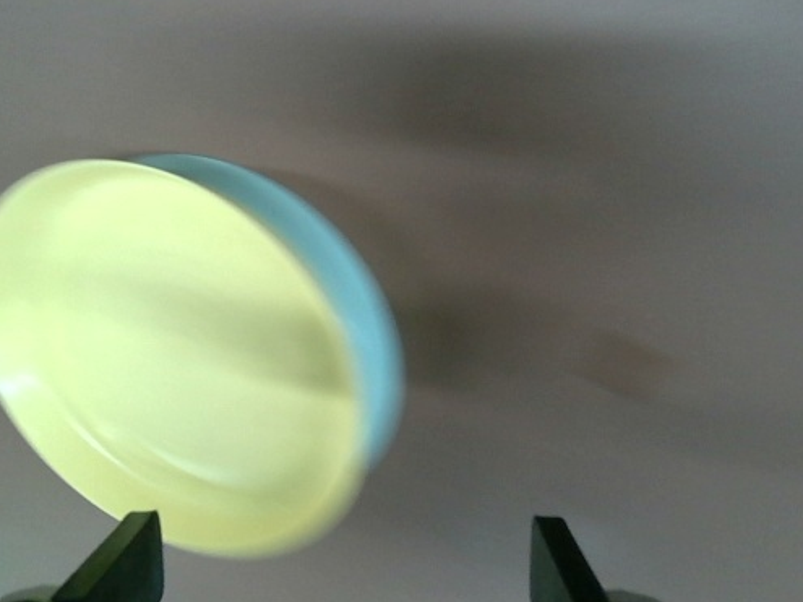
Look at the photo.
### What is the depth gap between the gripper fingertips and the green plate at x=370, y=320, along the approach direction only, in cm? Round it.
9

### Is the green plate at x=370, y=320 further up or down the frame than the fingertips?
up

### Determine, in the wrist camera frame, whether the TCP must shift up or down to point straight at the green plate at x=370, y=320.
up

